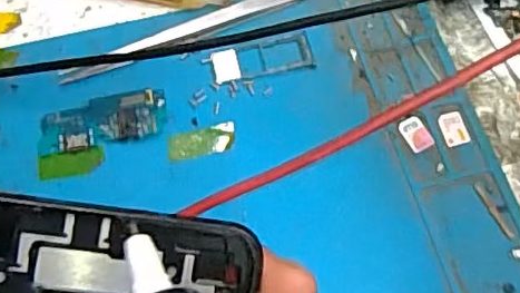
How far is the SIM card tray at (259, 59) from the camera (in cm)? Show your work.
Opposite edges: (210, 70), (310, 49)
Actual size ≈ 3.9 cm
Apparent size = sqrt((310 - 210)^2 + (70 - 49)^2) = 102 px
Focal length ≈ 670 px
Depth = focal length * actual size / apparent size = 670 * 3.9 / 102 = 25.6 cm
